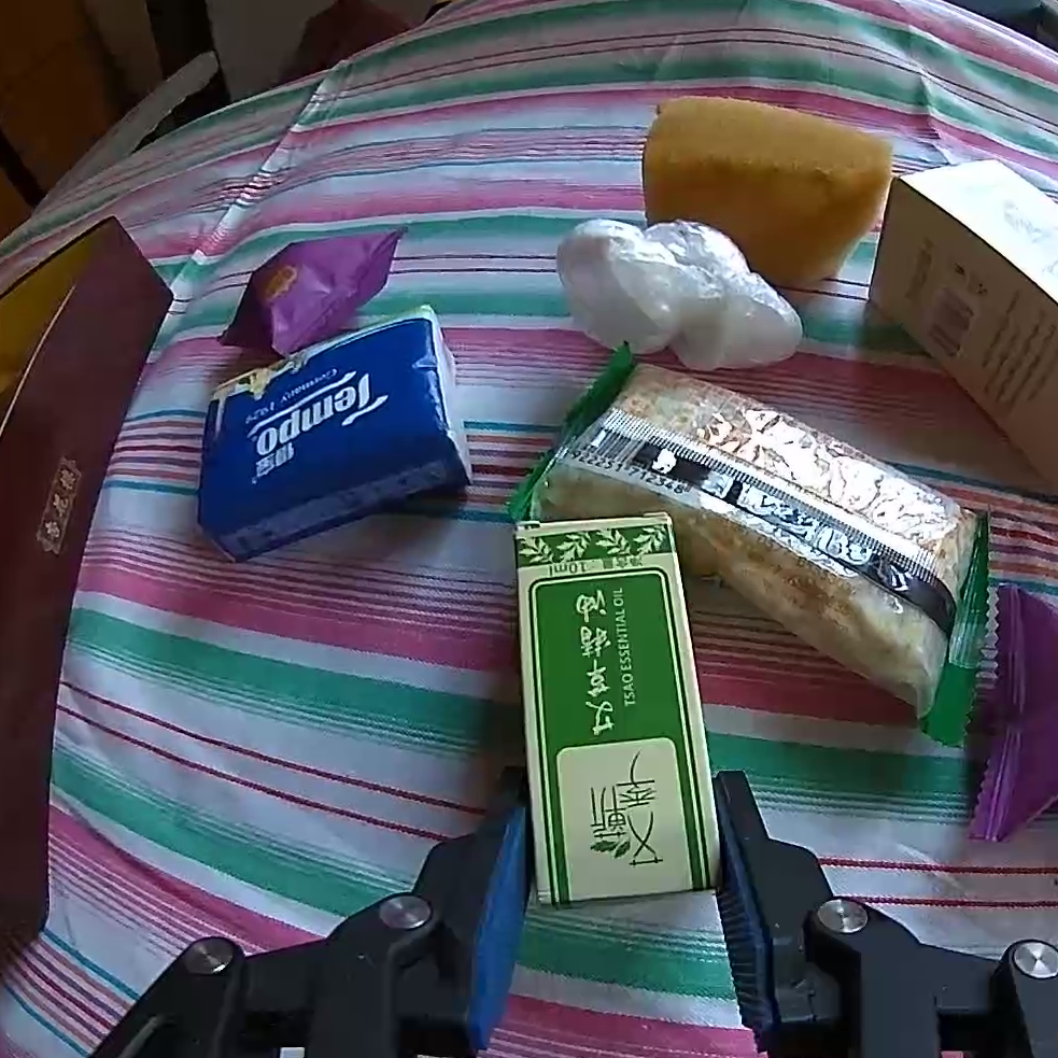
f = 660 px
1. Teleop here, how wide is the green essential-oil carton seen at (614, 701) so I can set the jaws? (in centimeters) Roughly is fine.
around 3 cm
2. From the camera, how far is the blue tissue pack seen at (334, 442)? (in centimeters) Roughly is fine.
around 15 cm
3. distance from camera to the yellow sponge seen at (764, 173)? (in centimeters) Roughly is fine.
around 15 cm
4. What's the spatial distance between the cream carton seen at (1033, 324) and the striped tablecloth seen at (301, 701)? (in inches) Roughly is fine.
around 8 in
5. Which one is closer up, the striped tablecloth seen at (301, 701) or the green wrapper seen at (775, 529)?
the green wrapper
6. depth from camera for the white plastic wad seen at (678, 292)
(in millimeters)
around 146 mm
